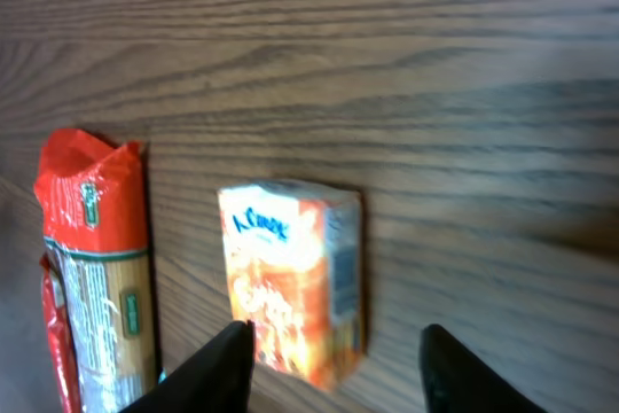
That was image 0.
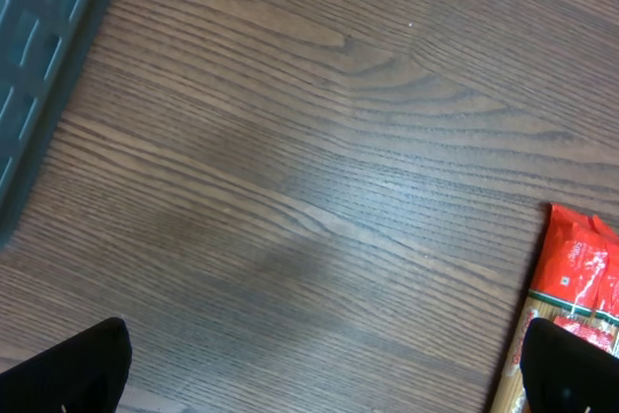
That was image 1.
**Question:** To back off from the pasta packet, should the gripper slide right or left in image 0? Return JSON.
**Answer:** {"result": "right"}

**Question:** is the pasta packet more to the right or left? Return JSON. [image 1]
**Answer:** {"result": "right"}

